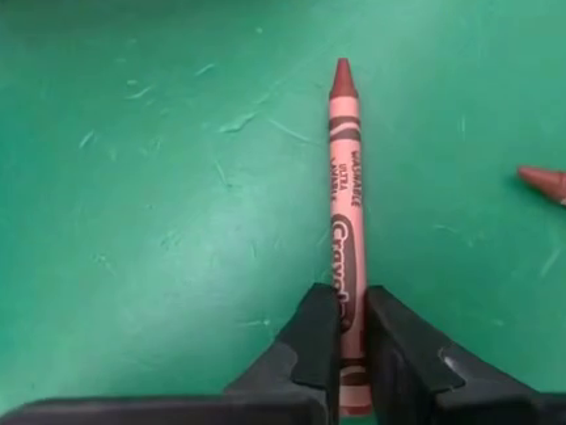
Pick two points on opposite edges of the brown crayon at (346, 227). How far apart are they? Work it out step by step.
Physical size ≈ 8.2 cm
Endpoints: (339, 58), (355, 416)
Apparent size = √((355 - 339)² + (416 - 58)²) = 358 px
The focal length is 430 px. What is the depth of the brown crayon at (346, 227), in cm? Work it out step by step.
Distance from the camera = focal length × physical size / apparent size = 430 × 8.2 / 358 = 9.8 cm
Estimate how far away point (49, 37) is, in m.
0.106
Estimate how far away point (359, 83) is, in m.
0.104
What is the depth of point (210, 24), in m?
0.106
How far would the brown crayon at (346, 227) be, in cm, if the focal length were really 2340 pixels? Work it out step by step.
Distance from the camera = focal length × physical size / apparent size = 2340 × 8.2 / 358 = 53.6 cm
